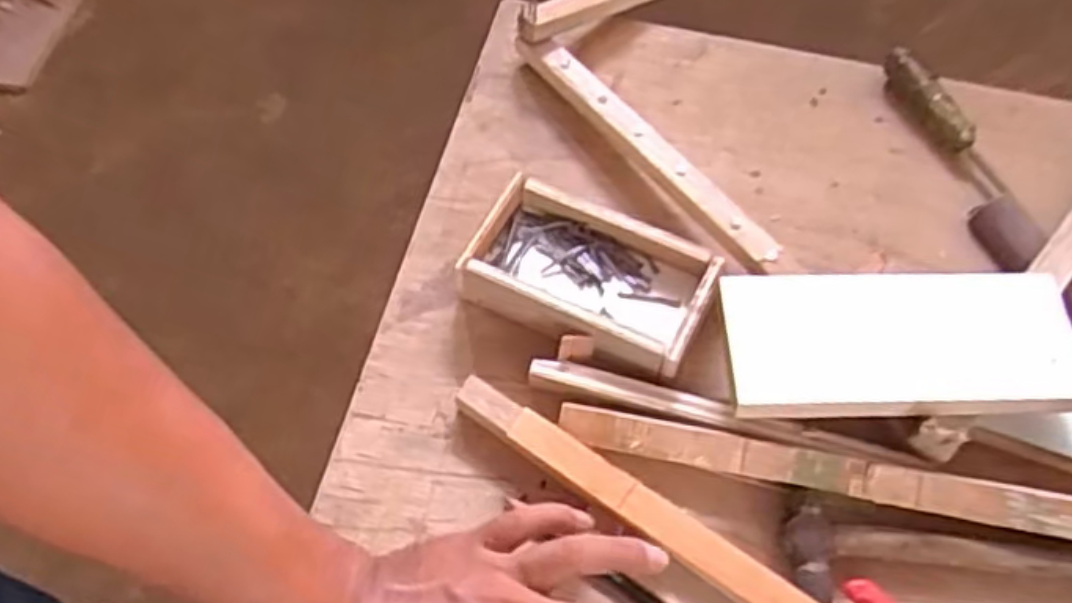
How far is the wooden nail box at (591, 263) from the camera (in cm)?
57.0
